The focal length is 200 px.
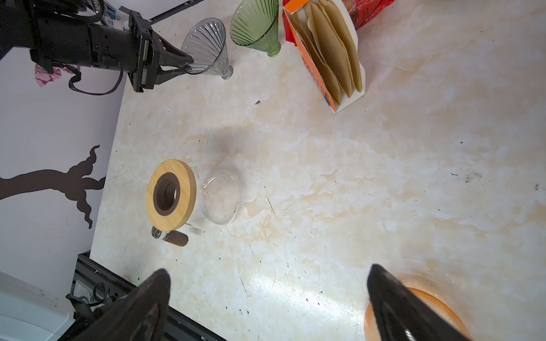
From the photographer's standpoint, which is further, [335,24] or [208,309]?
[208,309]

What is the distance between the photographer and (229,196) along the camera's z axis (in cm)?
39.8

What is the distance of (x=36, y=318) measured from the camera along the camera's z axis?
30.7 centimetres

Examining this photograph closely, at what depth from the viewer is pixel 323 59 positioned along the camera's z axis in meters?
0.272

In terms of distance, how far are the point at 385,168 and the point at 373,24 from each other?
0.713ft

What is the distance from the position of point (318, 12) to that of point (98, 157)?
77.2 cm

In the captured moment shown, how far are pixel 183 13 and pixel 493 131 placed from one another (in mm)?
717

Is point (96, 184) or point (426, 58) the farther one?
point (96, 184)

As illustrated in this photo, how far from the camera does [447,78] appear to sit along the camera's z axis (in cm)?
26.5

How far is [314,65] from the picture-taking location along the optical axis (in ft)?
0.862

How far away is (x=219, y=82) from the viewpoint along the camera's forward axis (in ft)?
1.482

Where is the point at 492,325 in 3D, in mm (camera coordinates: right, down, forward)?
(230, 153, 224)

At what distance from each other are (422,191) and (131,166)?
67.0 centimetres

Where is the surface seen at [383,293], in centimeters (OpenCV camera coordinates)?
(4.6, 4.7, 8.6)

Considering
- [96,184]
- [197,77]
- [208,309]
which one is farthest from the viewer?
[96,184]

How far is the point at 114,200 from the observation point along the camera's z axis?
0.582m

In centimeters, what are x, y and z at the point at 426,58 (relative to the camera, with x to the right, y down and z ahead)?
(21.2, -14.6, 27.8)

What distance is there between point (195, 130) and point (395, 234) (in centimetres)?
43.1

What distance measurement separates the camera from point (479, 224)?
0.236m

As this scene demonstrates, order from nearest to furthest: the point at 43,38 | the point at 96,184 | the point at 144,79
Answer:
the point at 43,38, the point at 144,79, the point at 96,184

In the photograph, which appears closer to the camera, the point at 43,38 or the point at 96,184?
the point at 43,38

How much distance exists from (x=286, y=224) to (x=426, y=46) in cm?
31.8

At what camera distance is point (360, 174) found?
0.975ft
